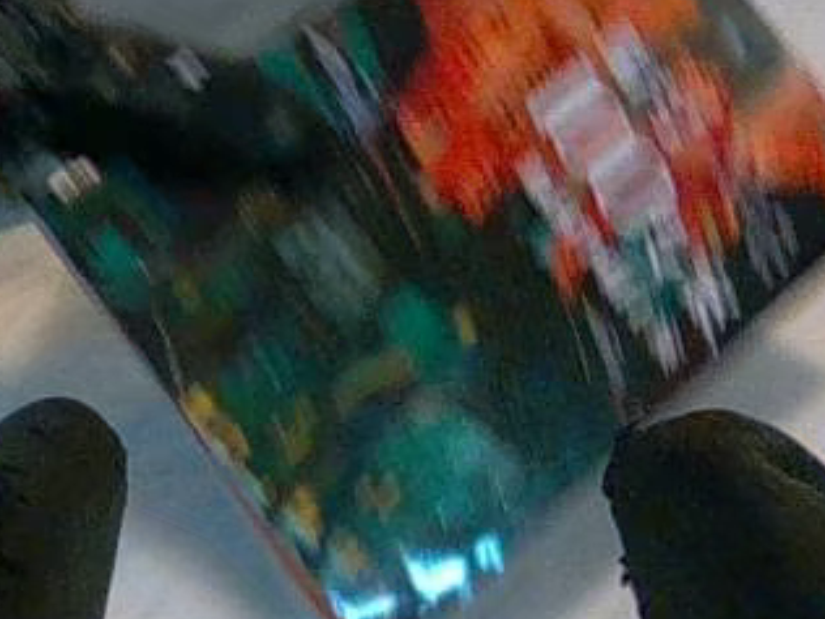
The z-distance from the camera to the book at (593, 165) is 29.6 centimeters.
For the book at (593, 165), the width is 13.8 centimeters.
